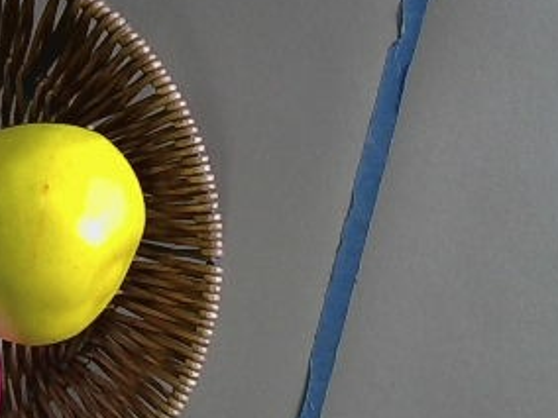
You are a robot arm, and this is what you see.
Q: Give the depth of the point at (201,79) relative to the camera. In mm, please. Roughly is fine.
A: roughly 355 mm
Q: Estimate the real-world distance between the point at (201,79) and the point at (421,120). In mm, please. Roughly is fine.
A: roughly 88 mm
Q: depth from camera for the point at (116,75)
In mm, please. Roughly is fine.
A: roughly 320 mm
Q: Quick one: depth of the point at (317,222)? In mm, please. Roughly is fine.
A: roughly 365 mm
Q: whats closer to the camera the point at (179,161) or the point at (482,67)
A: the point at (179,161)
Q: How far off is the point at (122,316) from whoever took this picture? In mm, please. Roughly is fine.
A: roughly 345 mm
